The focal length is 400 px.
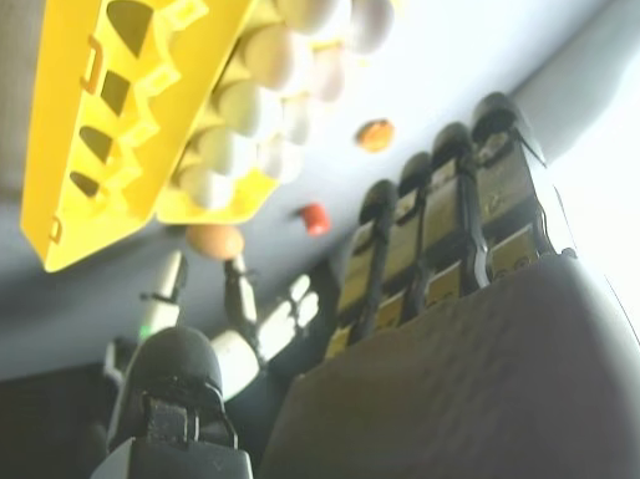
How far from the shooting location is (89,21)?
144mm

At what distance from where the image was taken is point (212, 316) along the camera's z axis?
72.7cm

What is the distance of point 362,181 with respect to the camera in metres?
0.575

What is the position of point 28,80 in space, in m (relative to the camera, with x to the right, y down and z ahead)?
(-0.145, -0.079, 0.221)

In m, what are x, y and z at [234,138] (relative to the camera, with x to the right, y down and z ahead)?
(-0.050, -0.060, 0.251)

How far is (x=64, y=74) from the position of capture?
16.5 cm

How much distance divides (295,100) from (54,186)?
0.135 m

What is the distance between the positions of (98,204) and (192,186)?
59 millimetres

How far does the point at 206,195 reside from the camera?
0.278 meters

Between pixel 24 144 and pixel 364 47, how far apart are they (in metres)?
0.202

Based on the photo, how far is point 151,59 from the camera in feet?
0.567

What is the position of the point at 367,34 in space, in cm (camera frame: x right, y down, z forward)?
(2.7, -11.5, 22.9)

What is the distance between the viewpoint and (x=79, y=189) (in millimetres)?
228

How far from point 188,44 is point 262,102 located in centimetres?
5.1

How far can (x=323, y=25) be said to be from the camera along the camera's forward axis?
0.197 metres

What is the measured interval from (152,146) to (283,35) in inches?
3.47

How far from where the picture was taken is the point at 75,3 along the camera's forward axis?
0.147 m
